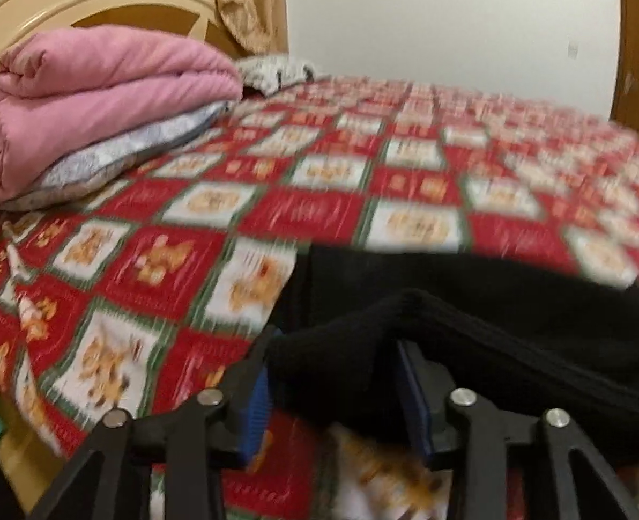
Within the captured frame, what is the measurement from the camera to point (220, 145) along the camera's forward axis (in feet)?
1.580

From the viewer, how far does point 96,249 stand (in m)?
0.255

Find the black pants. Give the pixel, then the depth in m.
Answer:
(529, 314), 0.169 m

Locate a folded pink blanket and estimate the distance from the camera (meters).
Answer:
(90,115), 0.319 meters

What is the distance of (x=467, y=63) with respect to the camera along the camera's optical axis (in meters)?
1.767

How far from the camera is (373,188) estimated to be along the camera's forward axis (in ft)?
1.061

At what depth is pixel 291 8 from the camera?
1.788 metres

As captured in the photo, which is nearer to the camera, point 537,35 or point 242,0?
point 242,0

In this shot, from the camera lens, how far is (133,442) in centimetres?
6.2

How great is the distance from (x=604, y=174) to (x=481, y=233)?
46.4cm

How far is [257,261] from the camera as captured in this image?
0.236 metres

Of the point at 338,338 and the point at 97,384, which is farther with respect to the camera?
the point at 97,384

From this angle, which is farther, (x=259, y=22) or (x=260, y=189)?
(x=259, y=22)

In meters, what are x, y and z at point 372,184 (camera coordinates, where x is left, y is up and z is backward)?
(-0.054, 0.078, -0.331)

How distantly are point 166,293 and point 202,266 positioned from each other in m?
0.035

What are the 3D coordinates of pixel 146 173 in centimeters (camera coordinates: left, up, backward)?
(23.7, 11.6, -39.1)

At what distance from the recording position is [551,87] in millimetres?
1673

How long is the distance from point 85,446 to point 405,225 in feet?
0.848

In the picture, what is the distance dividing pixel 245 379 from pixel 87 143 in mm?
417
